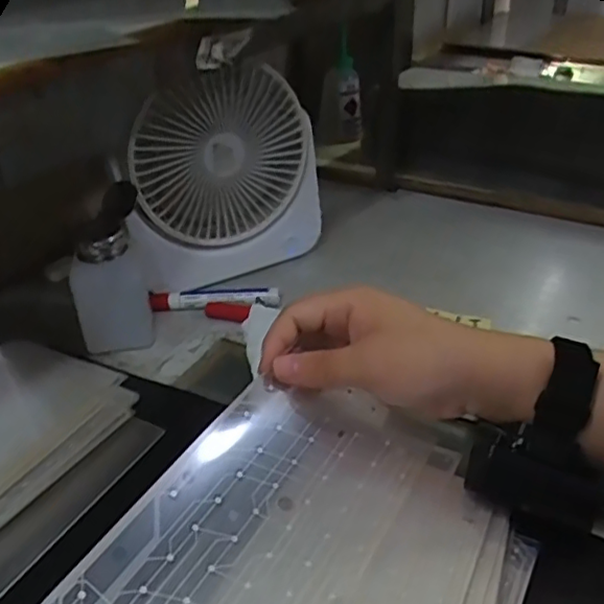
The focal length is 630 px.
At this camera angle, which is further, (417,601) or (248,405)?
(248,405)

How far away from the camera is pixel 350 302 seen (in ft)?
1.216

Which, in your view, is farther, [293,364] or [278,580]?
[293,364]

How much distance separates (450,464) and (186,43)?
314mm

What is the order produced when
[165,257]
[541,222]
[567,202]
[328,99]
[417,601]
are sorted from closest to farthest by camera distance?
[417,601] < [165,257] < [541,222] < [567,202] < [328,99]

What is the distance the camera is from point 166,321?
0.567 m

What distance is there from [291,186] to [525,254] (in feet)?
0.815

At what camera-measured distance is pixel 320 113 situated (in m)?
0.971

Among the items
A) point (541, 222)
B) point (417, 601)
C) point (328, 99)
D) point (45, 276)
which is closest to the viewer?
point (417, 601)

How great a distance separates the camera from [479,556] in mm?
342

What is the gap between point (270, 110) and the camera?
555mm

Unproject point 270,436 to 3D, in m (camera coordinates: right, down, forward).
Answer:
(-0.018, 0.077, 0.364)

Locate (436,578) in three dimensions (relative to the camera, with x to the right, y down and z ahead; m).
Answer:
(0.068, 0.141, 0.323)

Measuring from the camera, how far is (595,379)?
346mm

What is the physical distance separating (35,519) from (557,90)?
69.0cm

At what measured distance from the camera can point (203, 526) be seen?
0.321 m

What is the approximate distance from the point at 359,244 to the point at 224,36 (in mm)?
317

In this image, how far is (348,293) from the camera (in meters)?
0.373

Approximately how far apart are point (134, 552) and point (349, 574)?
4.27 inches

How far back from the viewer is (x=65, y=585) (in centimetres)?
28.2

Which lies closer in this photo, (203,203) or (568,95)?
(203,203)

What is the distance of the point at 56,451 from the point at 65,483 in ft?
0.070

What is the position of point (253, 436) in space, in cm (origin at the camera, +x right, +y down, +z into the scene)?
(-2.7, 7.6, 35.8)
